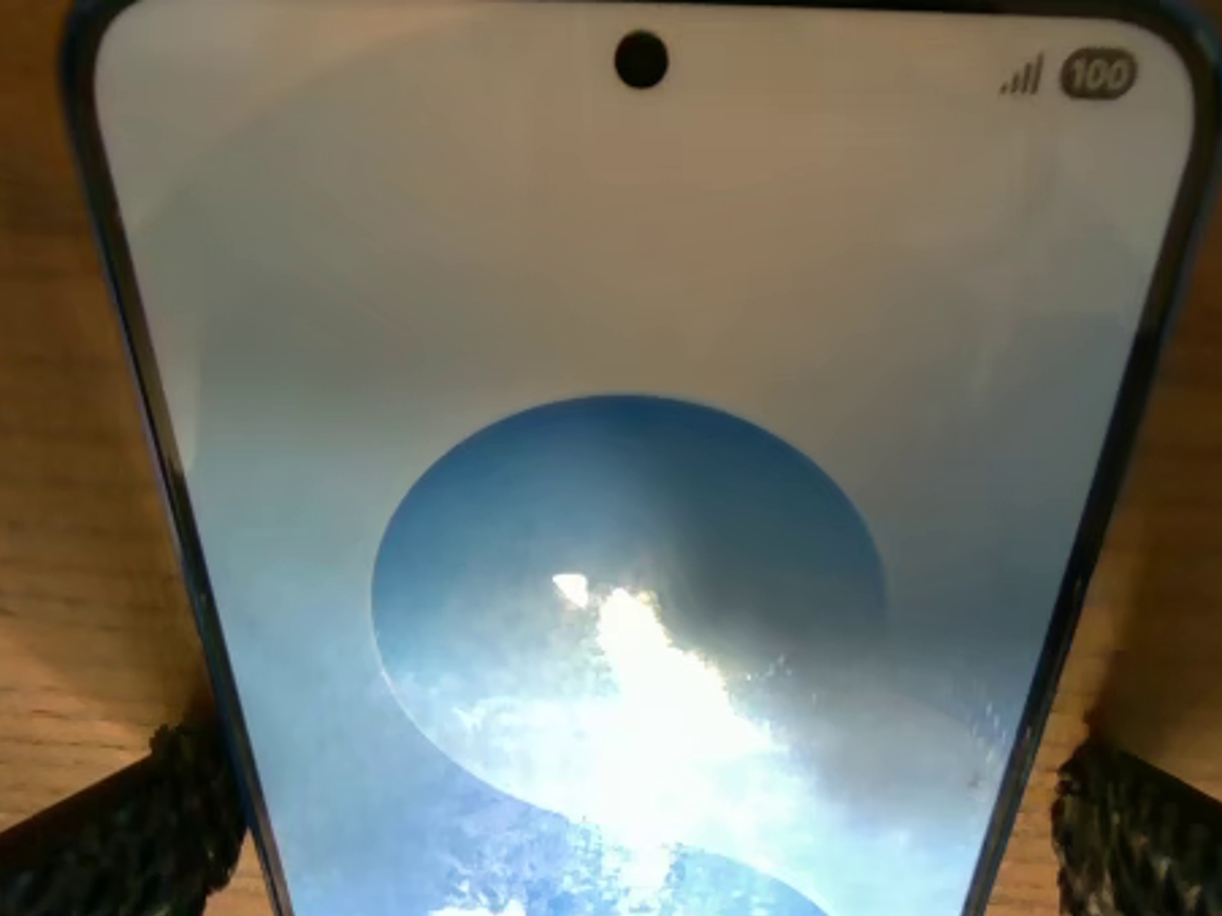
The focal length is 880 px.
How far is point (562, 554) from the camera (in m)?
0.072
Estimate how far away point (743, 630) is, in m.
0.075
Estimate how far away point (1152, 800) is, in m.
0.083
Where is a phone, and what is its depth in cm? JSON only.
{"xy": [648, 299], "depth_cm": 6.2}
